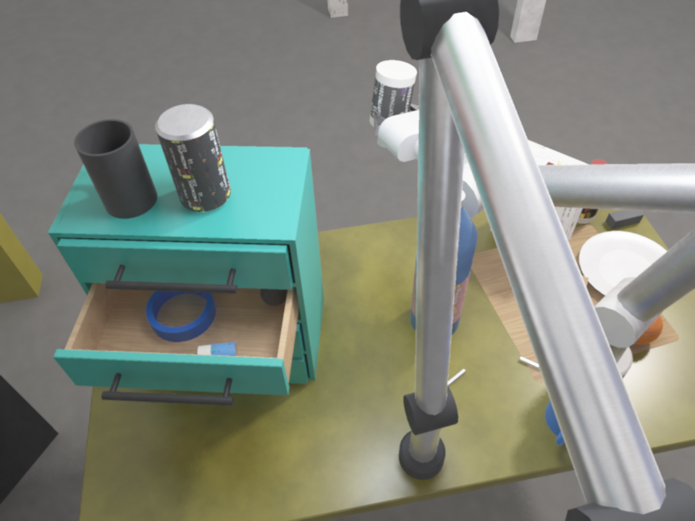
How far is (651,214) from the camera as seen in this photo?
2.04 m

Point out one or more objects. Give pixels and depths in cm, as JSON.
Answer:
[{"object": "mug", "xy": [116, 168], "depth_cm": 67.9}, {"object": "block", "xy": [623, 218], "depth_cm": 116.8}]

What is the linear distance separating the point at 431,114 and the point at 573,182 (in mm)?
366

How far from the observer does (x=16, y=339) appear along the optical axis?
178.3 centimetres

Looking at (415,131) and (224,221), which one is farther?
(415,131)

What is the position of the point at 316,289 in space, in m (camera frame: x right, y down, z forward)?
(-0.051, 0.048, 0.962)

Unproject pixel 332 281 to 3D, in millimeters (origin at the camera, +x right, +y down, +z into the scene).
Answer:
(-28, 39, 1118)

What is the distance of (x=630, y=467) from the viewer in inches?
11.61

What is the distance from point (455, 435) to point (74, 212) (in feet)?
2.10

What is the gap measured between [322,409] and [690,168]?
62.2 centimetres

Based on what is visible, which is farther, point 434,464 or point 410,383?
point 410,383

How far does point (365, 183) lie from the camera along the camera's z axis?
2.18 m

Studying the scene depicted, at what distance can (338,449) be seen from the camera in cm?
90.8

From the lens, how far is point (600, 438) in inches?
11.90

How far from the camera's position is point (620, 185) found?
2.336ft

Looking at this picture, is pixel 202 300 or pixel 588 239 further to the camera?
pixel 588 239

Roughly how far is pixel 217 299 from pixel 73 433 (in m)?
0.99

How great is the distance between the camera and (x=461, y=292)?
93.9 centimetres
